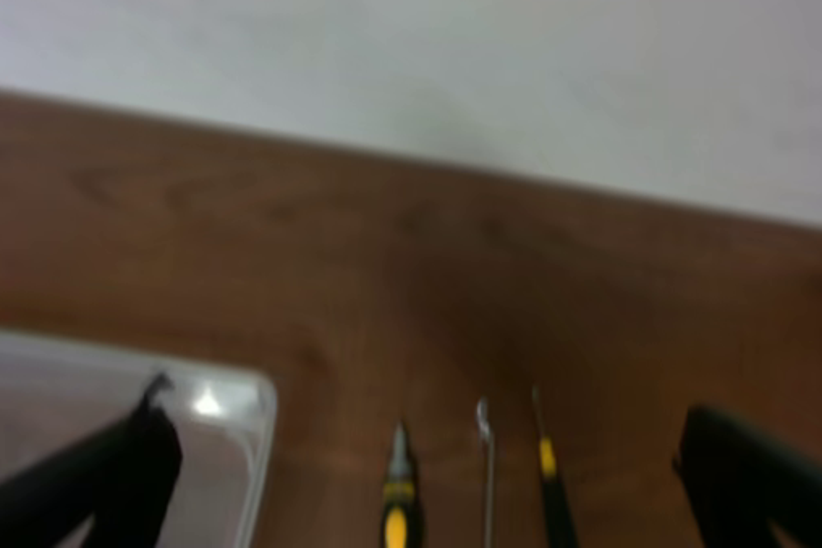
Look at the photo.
The gripper needs to line up with the screwdriver near 555,506; what side-to-side move does that take? right by 10.6 centimetres
How far forward must the end effector still travel before its fingertips draw even with the screwdriver near 555,506? ~23.3 centimetres
wrist view, how much up or down to line the jaws with the screwdriver near 555,506? down by 29.4 centimetres
